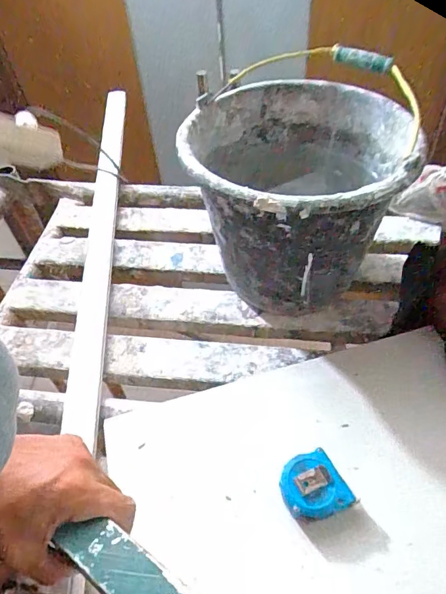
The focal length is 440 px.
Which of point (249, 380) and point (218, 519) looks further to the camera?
point (249, 380)

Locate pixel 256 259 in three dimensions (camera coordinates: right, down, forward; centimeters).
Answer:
(4.1, -4.6, 54.5)

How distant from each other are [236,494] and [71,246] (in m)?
0.491

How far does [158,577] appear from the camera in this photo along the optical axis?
286mm

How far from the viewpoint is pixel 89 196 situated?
2.783ft

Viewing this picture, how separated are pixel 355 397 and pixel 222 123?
38.8 centimetres

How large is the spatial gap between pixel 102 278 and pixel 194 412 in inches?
11.71

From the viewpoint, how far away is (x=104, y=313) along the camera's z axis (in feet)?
2.172

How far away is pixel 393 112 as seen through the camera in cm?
52.8

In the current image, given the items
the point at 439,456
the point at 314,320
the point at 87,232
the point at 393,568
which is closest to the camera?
the point at 393,568

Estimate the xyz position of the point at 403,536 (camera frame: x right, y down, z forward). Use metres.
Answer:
(0.172, 0.228, 0.423)

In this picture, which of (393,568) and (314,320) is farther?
(314,320)

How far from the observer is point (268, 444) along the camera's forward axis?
0.483 m

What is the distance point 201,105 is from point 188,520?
485 millimetres

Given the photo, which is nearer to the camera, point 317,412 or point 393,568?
point 393,568

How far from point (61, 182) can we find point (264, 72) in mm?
473

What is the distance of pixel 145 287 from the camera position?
26.91 inches

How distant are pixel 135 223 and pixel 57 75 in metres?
0.322

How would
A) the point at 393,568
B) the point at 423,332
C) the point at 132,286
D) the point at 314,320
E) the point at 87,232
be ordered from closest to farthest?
1. the point at 393,568
2. the point at 423,332
3. the point at 314,320
4. the point at 132,286
5. the point at 87,232

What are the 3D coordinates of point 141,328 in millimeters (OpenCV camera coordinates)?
(-119, 46, 650)

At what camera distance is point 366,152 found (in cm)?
59.7

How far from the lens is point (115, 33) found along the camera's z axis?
763 mm

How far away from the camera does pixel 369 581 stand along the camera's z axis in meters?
0.402
